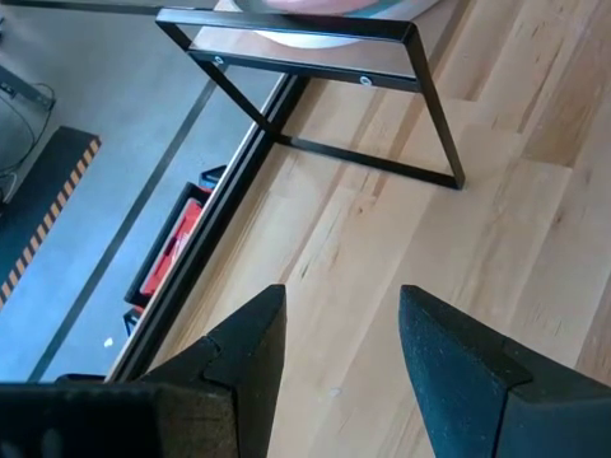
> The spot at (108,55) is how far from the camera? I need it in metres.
about 2.60 meters
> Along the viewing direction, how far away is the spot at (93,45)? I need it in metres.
about 2.75 meters
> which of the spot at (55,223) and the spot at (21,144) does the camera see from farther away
the spot at (21,144)
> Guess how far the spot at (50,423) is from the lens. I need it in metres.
about 0.04 meters
